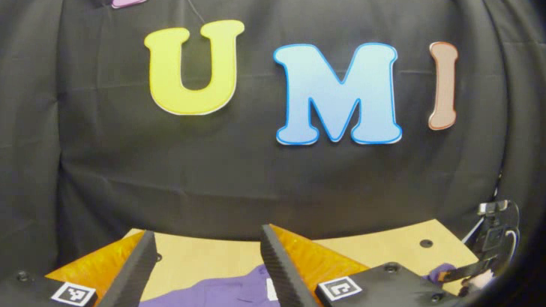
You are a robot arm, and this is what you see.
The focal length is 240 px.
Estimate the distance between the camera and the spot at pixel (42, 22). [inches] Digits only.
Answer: 20.4
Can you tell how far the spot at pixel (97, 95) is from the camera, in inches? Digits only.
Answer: 28.2
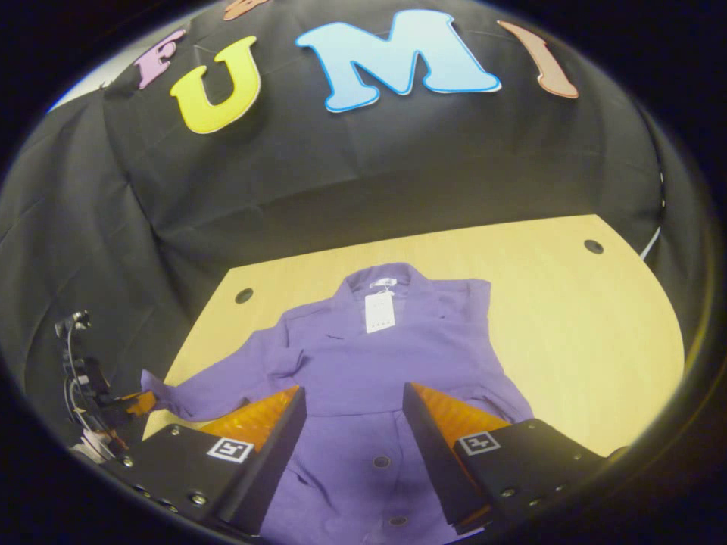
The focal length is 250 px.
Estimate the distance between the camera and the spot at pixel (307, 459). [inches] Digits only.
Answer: 7.4
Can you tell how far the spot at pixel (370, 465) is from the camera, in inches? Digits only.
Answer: 6.9
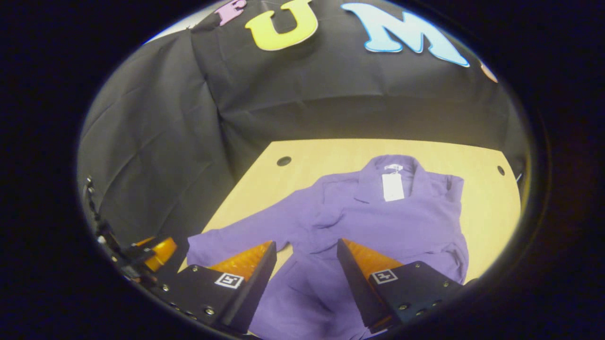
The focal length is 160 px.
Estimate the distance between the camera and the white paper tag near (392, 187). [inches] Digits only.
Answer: 11.9
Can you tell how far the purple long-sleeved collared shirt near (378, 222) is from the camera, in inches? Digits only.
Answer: 9.8
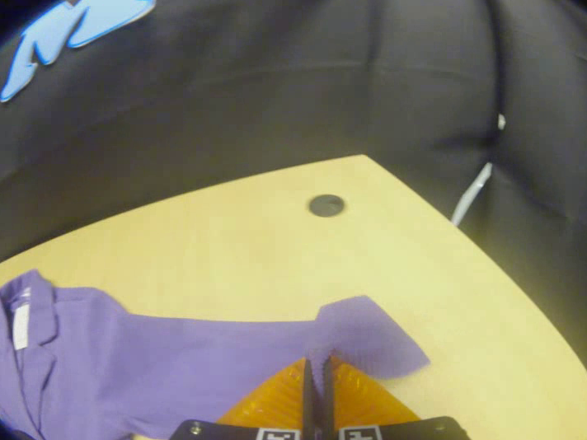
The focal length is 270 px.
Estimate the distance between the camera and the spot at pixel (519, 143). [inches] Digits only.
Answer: 14.5
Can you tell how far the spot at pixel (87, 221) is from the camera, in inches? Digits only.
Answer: 16.7
